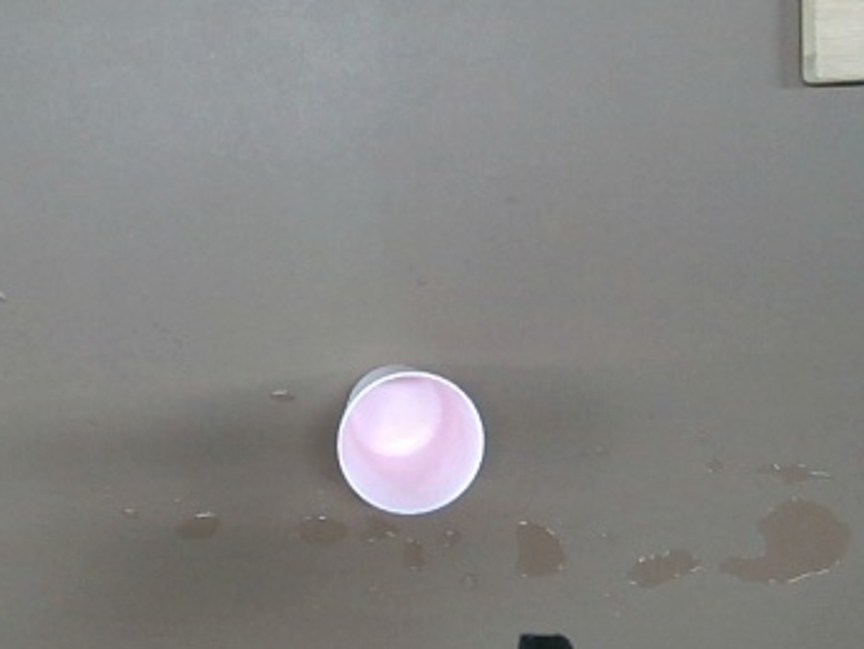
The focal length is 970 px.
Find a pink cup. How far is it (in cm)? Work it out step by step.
Location: (408, 440)
Endpoints: (338, 440), (483, 440)
Size in the image = 483 - 338 = 145 px
Physical size ≈ 8.3 cm
Distance from the camera = focal length * physical size / size in the image = 970 * 8.3 / 145 = 55.5 cm
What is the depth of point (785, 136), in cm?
57.7
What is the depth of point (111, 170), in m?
0.57
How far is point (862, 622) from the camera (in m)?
0.60
